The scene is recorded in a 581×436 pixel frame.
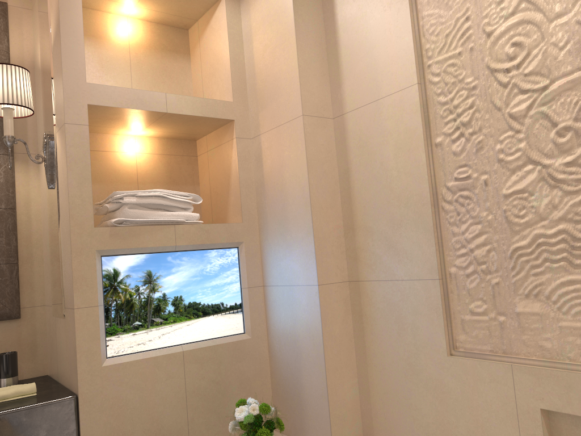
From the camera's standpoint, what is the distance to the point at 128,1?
220 cm

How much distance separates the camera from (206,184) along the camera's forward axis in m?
2.39

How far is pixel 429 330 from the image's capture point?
1.63 meters

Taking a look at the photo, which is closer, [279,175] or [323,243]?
[323,243]

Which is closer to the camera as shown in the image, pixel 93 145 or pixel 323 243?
pixel 323 243

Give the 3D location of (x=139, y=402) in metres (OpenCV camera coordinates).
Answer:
(-0.54, 0.65, 1.79)

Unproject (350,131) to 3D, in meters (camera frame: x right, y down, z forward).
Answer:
(0.23, -0.33, 1.91)

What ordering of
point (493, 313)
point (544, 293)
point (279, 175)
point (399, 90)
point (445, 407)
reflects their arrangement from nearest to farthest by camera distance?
point (544, 293) < point (493, 313) < point (445, 407) < point (399, 90) < point (279, 175)

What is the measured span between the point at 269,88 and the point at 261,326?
993 mm

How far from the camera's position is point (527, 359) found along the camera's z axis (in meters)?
1.38

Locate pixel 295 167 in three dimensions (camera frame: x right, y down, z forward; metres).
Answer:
(0.02, -0.19, 1.94)

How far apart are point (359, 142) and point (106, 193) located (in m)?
1.11

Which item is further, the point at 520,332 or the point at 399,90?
the point at 399,90

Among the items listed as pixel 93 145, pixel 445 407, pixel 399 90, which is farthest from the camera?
pixel 93 145

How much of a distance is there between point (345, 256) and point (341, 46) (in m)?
0.81

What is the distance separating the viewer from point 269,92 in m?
2.07

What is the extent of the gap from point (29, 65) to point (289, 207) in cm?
129

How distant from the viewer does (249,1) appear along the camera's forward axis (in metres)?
2.19

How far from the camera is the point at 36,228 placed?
210cm

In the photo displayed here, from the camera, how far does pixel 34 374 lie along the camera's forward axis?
6.69ft

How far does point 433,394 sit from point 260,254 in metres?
0.90

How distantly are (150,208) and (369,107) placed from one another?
35.8 inches

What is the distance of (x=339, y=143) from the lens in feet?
6.43
